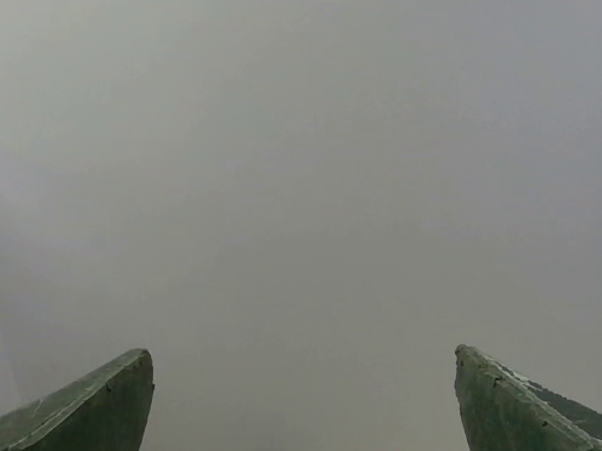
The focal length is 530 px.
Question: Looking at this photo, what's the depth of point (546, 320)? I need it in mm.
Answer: 731 millimeters

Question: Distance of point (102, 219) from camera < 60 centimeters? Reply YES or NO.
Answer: NO

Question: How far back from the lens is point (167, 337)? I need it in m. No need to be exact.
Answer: 0.91 meters

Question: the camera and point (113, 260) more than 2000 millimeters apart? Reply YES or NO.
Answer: NO

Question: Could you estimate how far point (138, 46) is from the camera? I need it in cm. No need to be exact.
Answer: 82 centimeters

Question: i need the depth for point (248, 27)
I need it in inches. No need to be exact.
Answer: 30 inches

